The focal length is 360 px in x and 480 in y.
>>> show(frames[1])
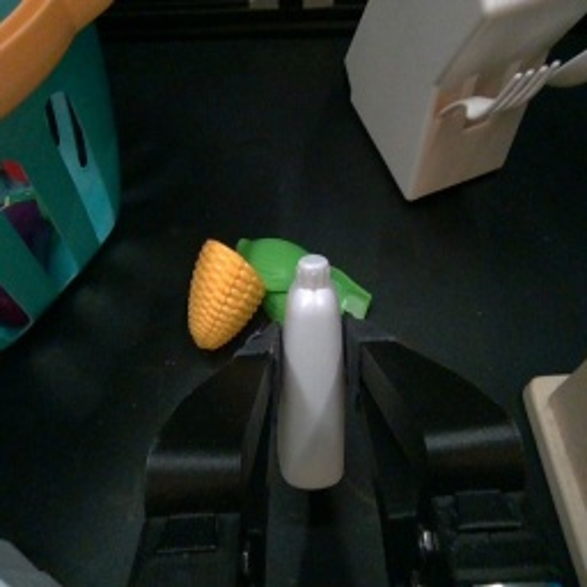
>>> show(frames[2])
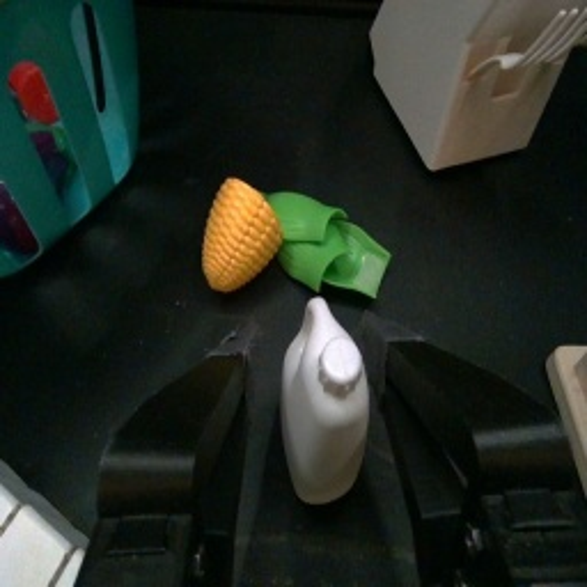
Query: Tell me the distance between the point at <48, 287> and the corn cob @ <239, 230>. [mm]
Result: 116 millimetres
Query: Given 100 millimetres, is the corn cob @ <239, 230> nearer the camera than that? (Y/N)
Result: N
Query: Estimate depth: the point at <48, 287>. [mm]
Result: 199 millimetres
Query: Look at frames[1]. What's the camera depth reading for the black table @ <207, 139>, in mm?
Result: 288 millimetres
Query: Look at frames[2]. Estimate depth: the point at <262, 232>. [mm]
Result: 176 millimetres
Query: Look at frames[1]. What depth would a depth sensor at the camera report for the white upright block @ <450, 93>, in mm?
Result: 193 millimetres
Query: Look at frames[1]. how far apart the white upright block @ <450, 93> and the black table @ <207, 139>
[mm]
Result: 181 millimetres
